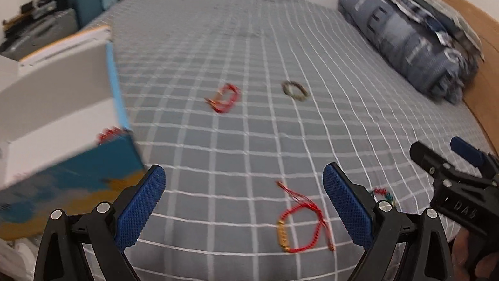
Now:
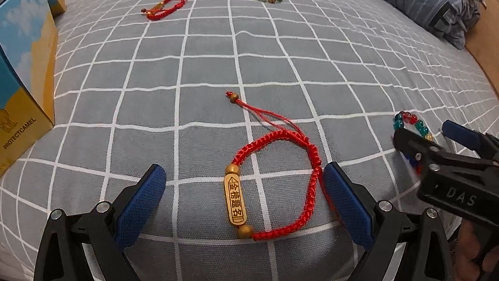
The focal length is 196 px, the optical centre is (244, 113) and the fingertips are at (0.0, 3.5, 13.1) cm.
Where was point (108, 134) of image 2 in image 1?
[208, 201]
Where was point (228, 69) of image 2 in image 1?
[276, 164]
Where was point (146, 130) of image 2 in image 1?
[233, 199]
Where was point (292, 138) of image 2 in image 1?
[309, 207]
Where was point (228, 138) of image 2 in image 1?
[278, 206]
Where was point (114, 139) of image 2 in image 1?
[213, 204]
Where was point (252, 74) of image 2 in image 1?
[289, 168]
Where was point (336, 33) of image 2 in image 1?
[342, 130]
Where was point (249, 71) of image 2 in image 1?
[288, 165]
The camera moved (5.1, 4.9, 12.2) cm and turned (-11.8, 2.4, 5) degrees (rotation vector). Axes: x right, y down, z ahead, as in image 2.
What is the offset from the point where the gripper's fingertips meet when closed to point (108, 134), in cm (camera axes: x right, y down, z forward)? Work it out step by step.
Same point in image 1: (208, 201)
Lens distortion: too large to triangulate
Estimated depth ≈ 11.2 cm
Right of the camera ≈ -9.4 cm
Down from the camera ≈ 1.4 cm
Offset = (right, down, depth) − fingertips = (-9.4, 1.4, 11.2) − (0.0, 3.5, 13.1) = (-9.4, -2.1, -1.9) cm
Between the fingers? no
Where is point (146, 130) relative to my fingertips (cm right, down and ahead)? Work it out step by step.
Same point in image 1: (233, 199)
Lens distortion: too large to triangulate
Estimated depth ≈ 11.8 cm
Right of the camera ≈ -6.5 cm
Down from the camera ≈ 1.1 cm
Offset = (right, down, depth) − fingertips = (-6.5, 1.1, 11.8) − (0.0, 3.5, 13.1) = (-6.5, -2.4, -1.3) cm
Between the fingers? no
